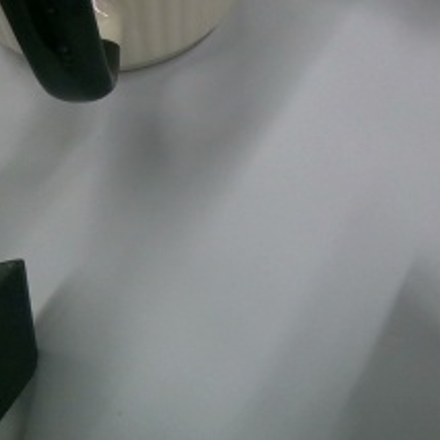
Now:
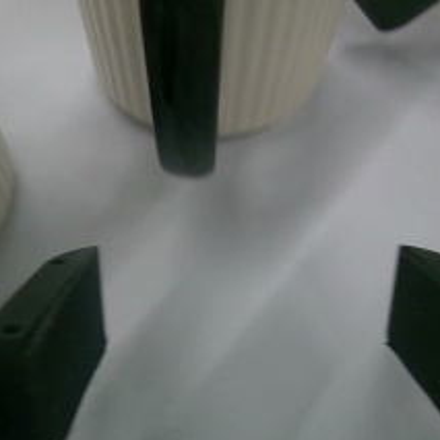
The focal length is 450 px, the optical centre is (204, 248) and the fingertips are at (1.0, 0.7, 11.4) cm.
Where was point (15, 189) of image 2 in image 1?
out of view
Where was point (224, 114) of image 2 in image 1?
[127, 43]
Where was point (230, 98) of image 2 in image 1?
[133, 24]
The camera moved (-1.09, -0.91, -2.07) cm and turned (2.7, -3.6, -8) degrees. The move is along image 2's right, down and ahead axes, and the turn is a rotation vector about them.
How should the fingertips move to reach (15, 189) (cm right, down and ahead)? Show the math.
In image 1: out of view, so can't triangulate
Depth: about 14.5 cm
Right of the camera = (x - centre x) * depth / focal length = (15 - 204) * 14.5 / 450 = -6.1 cm
Down from the camera = (y - centre y) * depth / focal length = (189 - 248) * 14.5 / 450 = -1.9 cm
Offset = (right, down, depth) - fingertips = (-6.1, -1.9, 14.5) - (1.0, 0.7, 11.4) = (-7.1, -2.6, 3.1) cm
Between the fingers? no
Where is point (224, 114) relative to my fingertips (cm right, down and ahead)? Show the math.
In image 1: (127, 43)
Lens distortion: small
Corrected for the turn = (127, 43) rotated by (-2.7, 3.6, 8) degrees = (184, 63)
Disparity in y = 63 - 114 = -51 px
Pixels from centre = 63 - 248 = -185 px
Depth = (focal length * move down - pixels from centre * move ahead) / disparity = (450 * (-0.91) - (-185) * (-2.07)) / (-51) = (-409.5 - 382.95) / (-51) = -792.45 / (-51) = 15.5 cm
Right of the camera = (x - centre x) * depth / focal length = (224 - 204) * 15.5 / 450 = 0.7 cm
Down from the camera = (y - centre y) * depth / focal length = (114 - 248) * 15.5 / 450 = -4.6 cm
Offset = (right, down, depth) - fingertips = (0.7, -4.6, 15.5) - (1.0, 0.7, 11.4) = (-0.3, -5.3, 4.1) cm
Between the fingers? no
